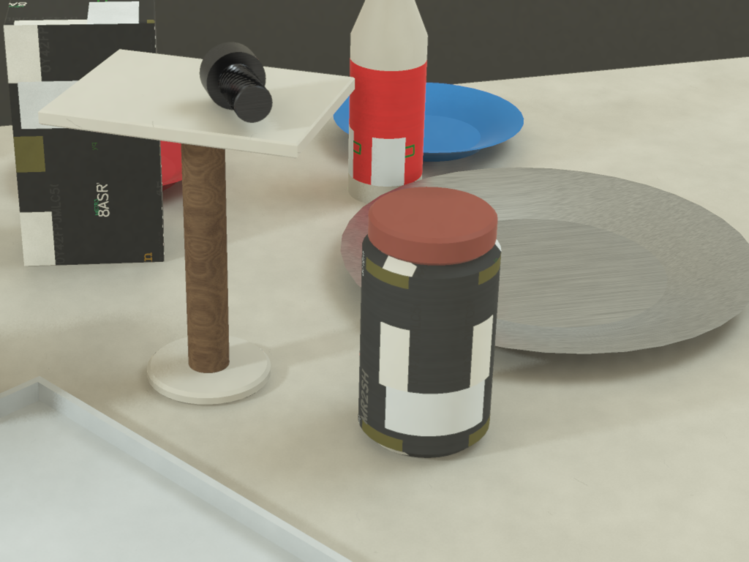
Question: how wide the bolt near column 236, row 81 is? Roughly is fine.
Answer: 3 cm.

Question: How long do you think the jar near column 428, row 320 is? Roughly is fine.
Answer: 14 cm.

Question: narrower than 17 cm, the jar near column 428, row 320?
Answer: Yep.

